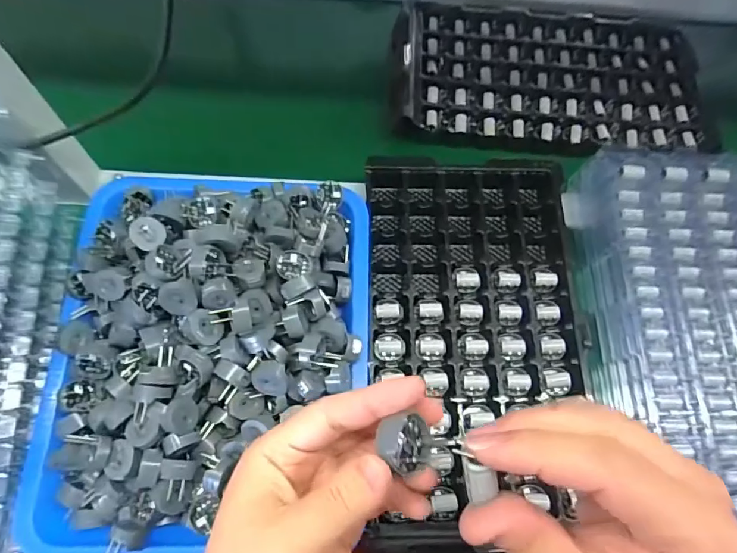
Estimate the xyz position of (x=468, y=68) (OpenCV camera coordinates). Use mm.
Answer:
(120, -246, 557)

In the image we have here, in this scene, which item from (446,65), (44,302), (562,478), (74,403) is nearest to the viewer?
(562,478)

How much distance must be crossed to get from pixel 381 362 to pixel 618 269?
0.232 metres

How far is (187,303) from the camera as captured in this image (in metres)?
0.343

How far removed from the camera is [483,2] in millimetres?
595

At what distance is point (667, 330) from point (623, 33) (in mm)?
407

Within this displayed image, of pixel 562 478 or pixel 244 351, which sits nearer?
pixel 562 478

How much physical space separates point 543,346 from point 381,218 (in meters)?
0.203

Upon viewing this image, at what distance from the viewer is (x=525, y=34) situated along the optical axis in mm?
581

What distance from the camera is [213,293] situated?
0.350 m

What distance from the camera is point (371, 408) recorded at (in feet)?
0.677

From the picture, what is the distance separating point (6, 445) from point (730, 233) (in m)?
0.645

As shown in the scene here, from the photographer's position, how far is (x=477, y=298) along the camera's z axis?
1.407ft

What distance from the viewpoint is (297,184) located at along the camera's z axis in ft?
1.421

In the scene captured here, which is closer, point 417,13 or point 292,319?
point 292,319

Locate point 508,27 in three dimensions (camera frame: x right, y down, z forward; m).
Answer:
(0.174, -0.307, 0.584)

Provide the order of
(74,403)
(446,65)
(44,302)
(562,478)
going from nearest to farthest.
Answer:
1. (562,478)
2. (74,403)
3. (44,302)
4. (446,65)

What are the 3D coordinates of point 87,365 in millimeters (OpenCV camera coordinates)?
(-227, 73, 361)

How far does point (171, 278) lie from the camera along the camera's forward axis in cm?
34.7

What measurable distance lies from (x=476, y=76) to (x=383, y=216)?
0.221 metres

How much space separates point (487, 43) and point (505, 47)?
0.023 meters

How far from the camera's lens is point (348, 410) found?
0.687 feet

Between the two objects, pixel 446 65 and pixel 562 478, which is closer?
pixel 562 478
